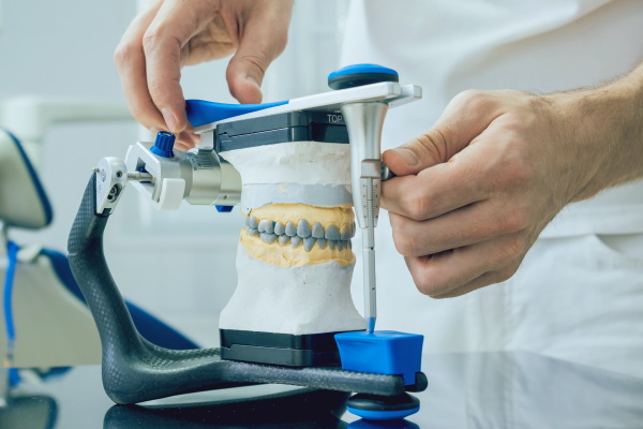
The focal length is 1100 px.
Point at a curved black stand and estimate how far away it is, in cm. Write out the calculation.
Pixel: (188, 365)
Opposite edges: (75, 278), (419, 390)
Span in pixels = √((419 − 75)² + (390 − 278)²) = 362 px
Real span ≈ 18.2 cm
Distance from the camera = focal length × real span / span in pixels = 1100 × 18.2 / 362 = 55.3 cm
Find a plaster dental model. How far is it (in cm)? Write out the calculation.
Pixel: (293, 255)
Opposite edges: (284, 363), (301, 142)
Span in pixels = √((301 − 284)² + (363 − 142)²) = 222 px
Real span ≈ 10.6 cm
Distance from the camera = focal length × real span / span in pixels = 1100 × 10.6 / 222 = 52.5 cm
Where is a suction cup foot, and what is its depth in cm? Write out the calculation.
Pixel: (383, 407)
Opposite edges: (346, 405), (419, 407)
Span in pixels = √((419 − 346)² + (407 − 405)²) = 73 px
Real span ≈ 3.2 cm
Distance from the camera = focal length × real span / span in pixels = 1100 × 3.2 / 73 = 48.2 cm
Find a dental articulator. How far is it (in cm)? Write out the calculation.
Pixel: (271, 251)
Opposite edges: (223, 386), (335, 71)
Span in pixels = √((335 − 223)² + (386 − 71)²) = 334 px
Real span ≈ 16.1 cm
Distance from the camera = focal length × real span / span in pixels = 1100 × 16.1 / 334 = 53.0 cm
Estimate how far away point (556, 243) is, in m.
0.726
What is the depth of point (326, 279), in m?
0.528
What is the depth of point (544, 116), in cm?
52.9
